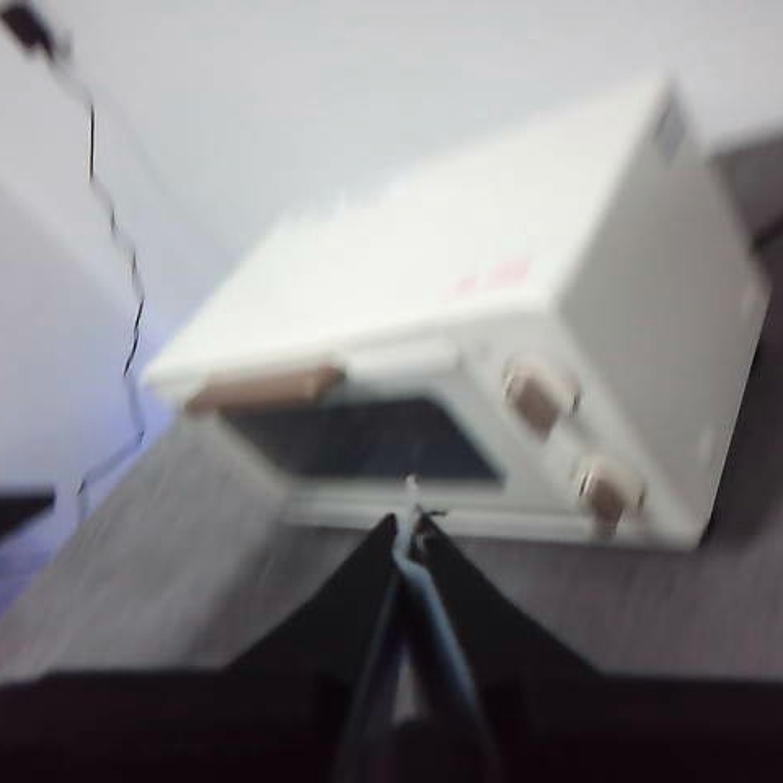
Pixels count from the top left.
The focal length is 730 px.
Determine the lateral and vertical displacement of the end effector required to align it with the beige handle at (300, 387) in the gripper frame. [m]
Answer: Left by 0.060 metres, down by 0.075 metres
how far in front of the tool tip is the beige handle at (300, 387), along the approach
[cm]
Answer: 26.8 centimetres
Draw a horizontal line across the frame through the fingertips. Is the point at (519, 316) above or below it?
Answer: Above
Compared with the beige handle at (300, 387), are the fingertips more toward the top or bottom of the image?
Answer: Bottom
